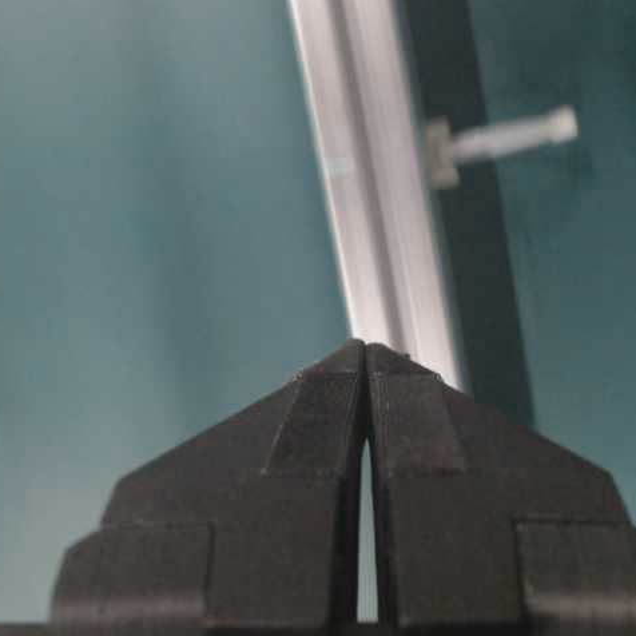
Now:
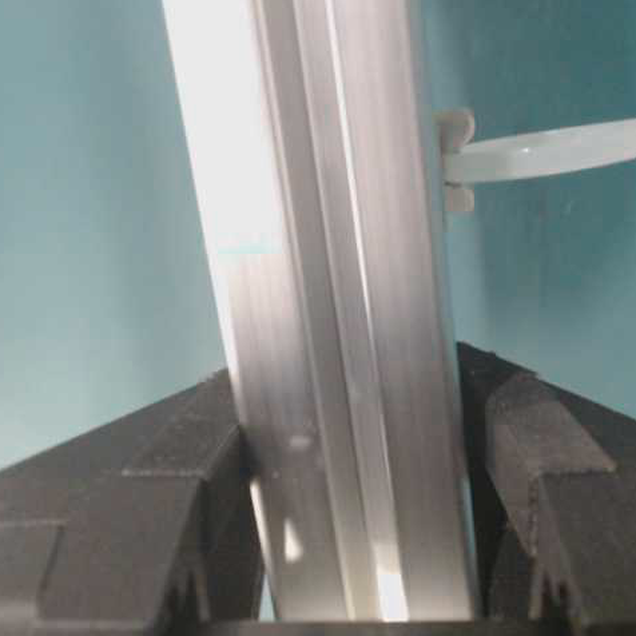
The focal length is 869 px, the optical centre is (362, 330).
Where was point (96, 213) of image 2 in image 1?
[130, 288]
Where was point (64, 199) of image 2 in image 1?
[102, 278]
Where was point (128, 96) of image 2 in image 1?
[157, 182]
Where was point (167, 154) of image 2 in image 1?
[190, 230]
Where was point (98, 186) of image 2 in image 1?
[131, 264]
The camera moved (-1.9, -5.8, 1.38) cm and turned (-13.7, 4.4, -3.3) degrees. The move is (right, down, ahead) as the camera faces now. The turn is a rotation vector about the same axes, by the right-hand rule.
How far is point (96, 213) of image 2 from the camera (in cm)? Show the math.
Same point in image 1: (130, 288)
Lens distortion: small
With the camera's turn undone = (130, 288) rotated by (13.7, -4.4, 3.3) degrees = (54, 53)
Parallax in y = 53 - 213 = -160 px
Pixels from centre = 53 - 330 = -277 px
Depth = (focal length * move down - pixels from centre * move ahead) / parallax = (869 * (-5.8) - (-277) * 1.38) / (-160) = (-5040.2 - (-382.26)) / (-160) = -4657.94 / (-160) = 29.1 cm
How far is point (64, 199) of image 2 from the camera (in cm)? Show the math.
Same point in image 1: (102, 278)
Lens distortion: small
With the camera's turn undone = (102, 278) rotated by (13.7, -4.4, 3.3) degrees = (23, 39)
Parallax in y = 39 - 199 = -160 px
Pixels from centre = 39 - 330 = -291 px
Depth = (focal length * move down - pixels from centre * move ahead) / parallax = (869 * (-5.8) - (-291) * 1.38) / (-160) = (-5040.2 - (-401.58)) / (-160) = -4638.62 / (-160) = 29.0 cm
